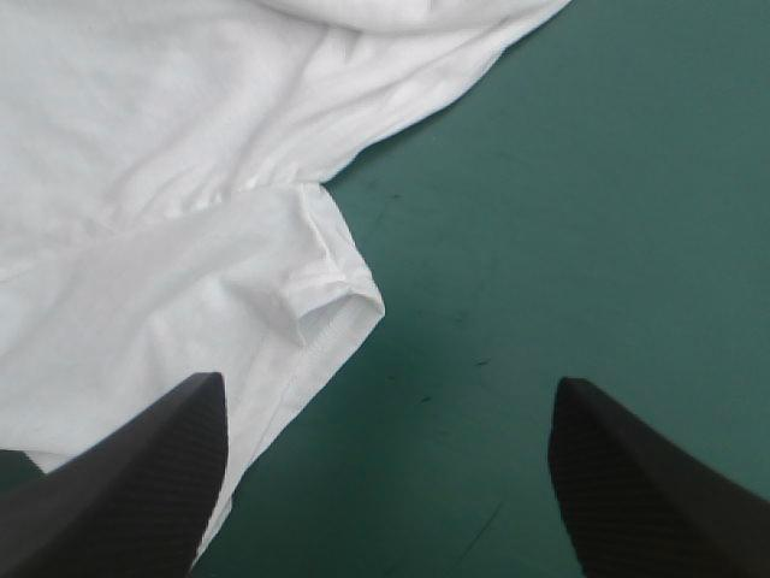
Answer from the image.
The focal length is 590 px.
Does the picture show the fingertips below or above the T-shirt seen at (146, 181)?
below
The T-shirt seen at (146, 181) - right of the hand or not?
no
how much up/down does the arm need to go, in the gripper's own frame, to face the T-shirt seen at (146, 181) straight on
1.0 centimeters up
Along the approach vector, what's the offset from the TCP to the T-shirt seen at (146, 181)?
17.0 centimeters
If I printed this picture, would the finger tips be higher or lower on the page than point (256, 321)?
lower
